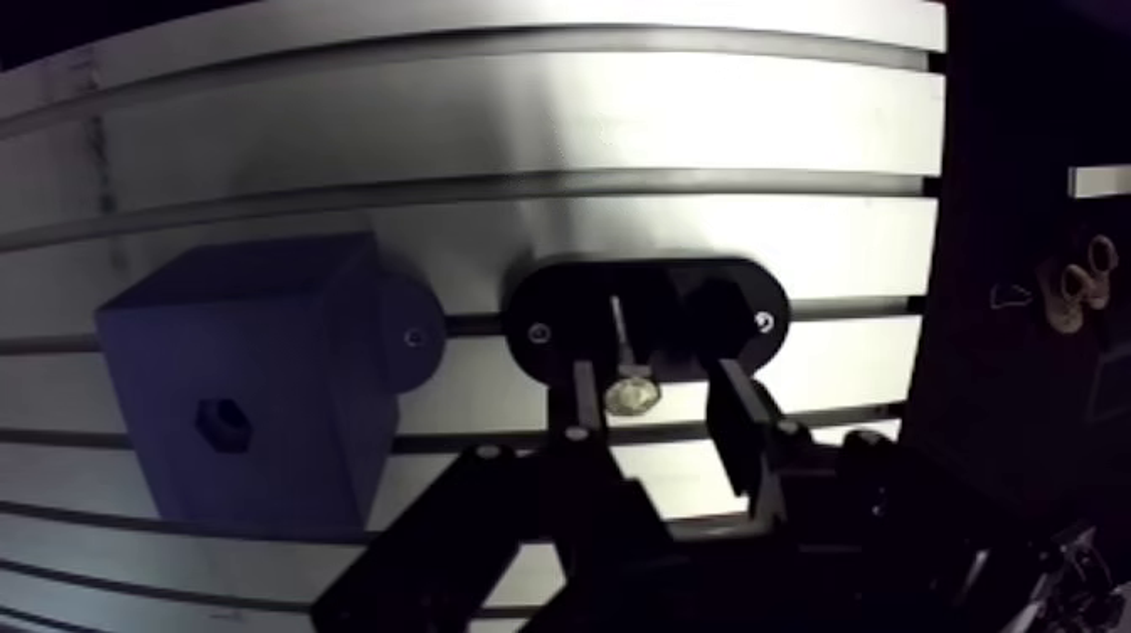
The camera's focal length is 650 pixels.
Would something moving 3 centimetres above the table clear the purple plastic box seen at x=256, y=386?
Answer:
No
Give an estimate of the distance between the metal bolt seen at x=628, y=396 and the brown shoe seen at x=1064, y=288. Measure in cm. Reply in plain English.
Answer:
The distance of the metal bolt seen at x=628, y=396 from the brown shoe seen at x=1064, y=288 is about 161.8 centimetres.
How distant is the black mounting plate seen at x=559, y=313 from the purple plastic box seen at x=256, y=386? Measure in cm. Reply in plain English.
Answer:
The distance separating the purple plastic box seen at x=256, y=386 and the black mounting plate seen at x=559, y=313 is roughly 10.3 centimetres.
